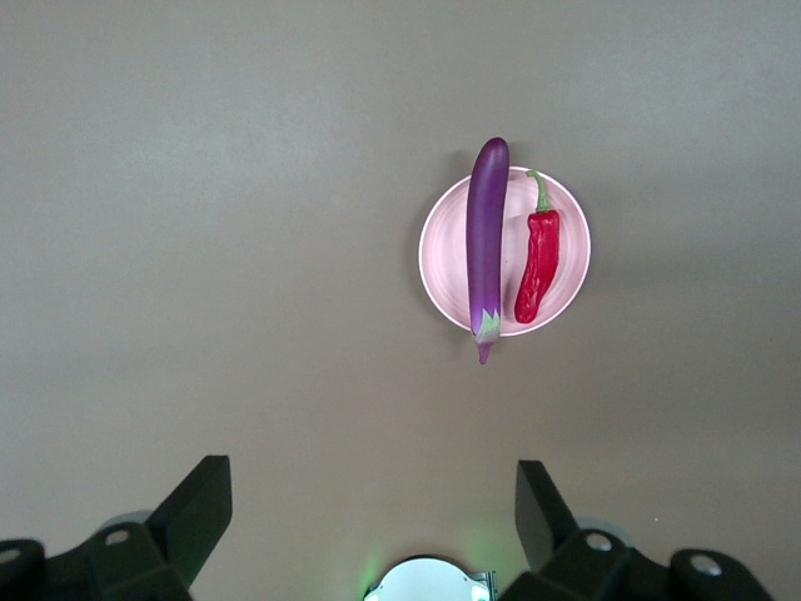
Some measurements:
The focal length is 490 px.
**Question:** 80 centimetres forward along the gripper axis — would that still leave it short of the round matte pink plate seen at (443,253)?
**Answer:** No

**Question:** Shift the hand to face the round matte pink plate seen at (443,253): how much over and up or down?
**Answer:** 5.6 centimetres right, then 8.8 centimetres up

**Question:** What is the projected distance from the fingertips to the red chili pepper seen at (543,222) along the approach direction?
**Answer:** 38.0 centimetres

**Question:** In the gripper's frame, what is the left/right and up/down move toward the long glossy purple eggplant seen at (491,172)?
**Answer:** 9.9 centimetres right, then 16.9 centimetres up

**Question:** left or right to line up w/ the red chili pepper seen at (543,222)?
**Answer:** Right

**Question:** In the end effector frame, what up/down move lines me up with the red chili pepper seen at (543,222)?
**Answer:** 12.1 centimetres up

